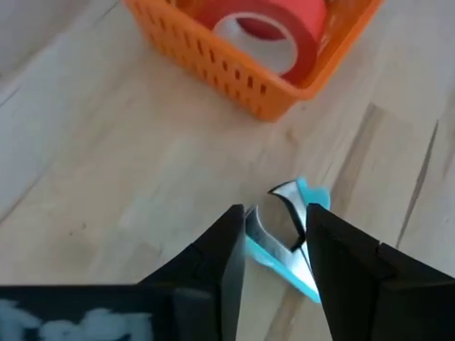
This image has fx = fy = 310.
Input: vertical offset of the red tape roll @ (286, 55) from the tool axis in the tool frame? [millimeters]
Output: Up: 55 mm
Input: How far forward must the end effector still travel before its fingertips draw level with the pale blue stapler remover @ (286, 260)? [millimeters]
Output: 18 mm
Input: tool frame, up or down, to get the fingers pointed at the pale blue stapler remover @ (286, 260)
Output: Down
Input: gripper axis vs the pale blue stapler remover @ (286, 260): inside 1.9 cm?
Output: No
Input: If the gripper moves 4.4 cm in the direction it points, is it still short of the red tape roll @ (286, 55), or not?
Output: Yes
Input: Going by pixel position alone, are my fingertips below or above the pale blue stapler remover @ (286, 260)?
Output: Above
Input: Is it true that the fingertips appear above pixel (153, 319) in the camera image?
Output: Yes
